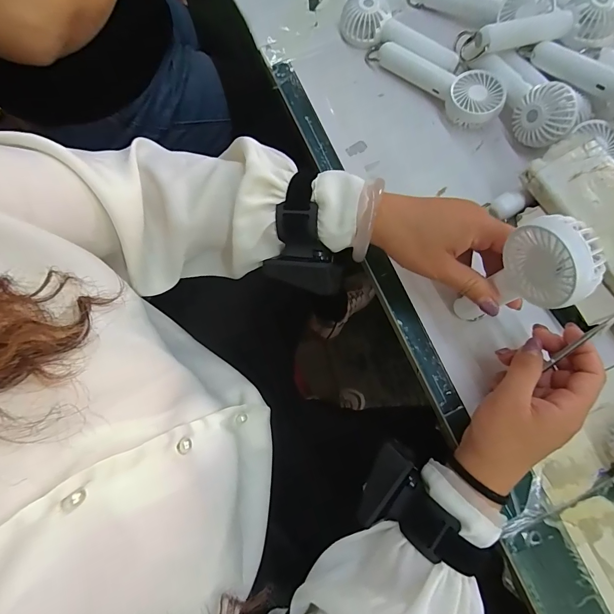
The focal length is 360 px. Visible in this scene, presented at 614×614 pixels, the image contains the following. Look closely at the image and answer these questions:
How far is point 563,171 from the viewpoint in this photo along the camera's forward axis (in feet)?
1.031

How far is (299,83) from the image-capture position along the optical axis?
41.9 centimetres

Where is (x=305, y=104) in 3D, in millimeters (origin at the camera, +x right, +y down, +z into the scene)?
(-1, -233, 411)

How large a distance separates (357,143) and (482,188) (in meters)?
0.144

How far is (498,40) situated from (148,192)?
1.289ft

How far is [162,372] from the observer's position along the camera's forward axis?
0.792ft

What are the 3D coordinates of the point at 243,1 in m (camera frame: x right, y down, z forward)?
(-0.079, -0.386, 0.451)

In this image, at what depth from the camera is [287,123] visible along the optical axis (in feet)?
2.235

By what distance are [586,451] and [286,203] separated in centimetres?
33.4

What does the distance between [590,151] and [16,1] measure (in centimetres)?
50.8

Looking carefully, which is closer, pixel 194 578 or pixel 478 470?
pixel 194 578

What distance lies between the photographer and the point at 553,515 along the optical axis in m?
0.298

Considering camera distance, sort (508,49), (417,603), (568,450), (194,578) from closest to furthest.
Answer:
(194,578)
(417,603)
(568,450)
(508,49)

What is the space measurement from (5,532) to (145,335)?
115 millimetres

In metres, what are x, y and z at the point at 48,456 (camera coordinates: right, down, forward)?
(-0.122, 0.070, 0.178)

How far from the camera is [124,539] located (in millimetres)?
191

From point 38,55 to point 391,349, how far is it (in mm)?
932

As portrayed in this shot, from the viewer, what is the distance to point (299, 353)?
1070 millimetres

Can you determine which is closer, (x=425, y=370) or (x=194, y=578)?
(x=194, y=578)

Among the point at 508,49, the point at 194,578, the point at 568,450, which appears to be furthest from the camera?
the point at 508,49

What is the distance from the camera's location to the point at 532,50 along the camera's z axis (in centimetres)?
37.7

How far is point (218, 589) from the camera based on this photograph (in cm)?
19.9

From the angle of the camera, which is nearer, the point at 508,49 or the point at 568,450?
the point at 568,450
